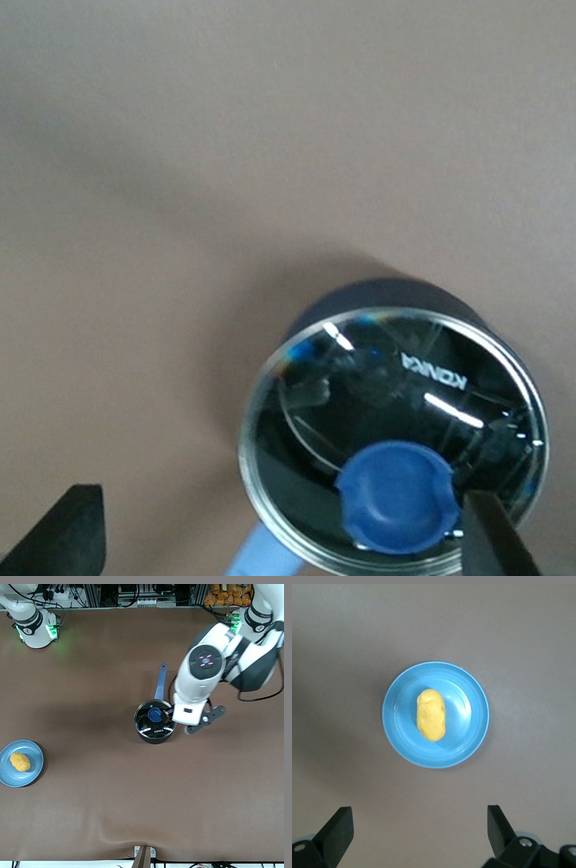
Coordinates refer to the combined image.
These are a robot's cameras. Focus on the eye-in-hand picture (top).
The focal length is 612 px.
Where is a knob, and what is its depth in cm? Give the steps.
Position in the image: (398, 494)
Edges: (389, 441), (406, 555)
Apparent size = sqrt((406 - 389)^2 + (555 - 441)^2) = 115 px
Actual size ≈ 5.5 cm
Depth = focal length * actual size / apparent size = 612 * 5.5 / 115 = 29.3 cm
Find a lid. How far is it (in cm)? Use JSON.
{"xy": [445, 392], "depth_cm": 36.4}
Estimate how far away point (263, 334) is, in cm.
41.5
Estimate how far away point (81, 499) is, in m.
0.14
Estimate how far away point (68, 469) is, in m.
0.45
